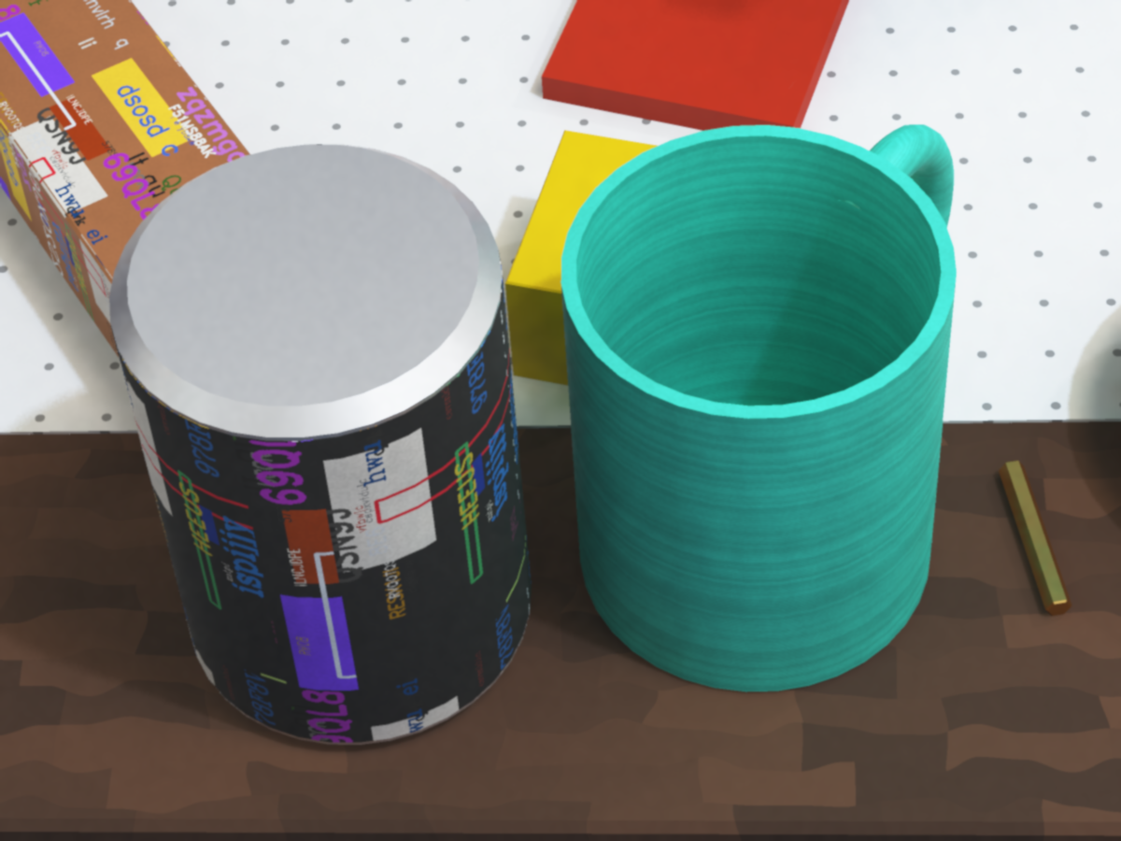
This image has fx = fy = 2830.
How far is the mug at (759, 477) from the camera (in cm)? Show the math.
Physical span ≈ 11.8 cm
Endpoints: (758, 125), (761, 690)
Span in the image = √((761 − 758)² + (690 − 125)²) = 565 px
Depth = focal length × physical span ÷ span in the image = 2830 × 11.8 ÷ 565 = 59.1 cm
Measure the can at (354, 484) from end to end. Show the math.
Physical span ≈ 12.6 cm
Endpoints: (268, 149), (419, 732)
Span in the image = √((419 − 268)² + (732 − 149)²) = 602 px
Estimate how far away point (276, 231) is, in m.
0.535
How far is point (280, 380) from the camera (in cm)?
51.1
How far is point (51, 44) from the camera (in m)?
0.677
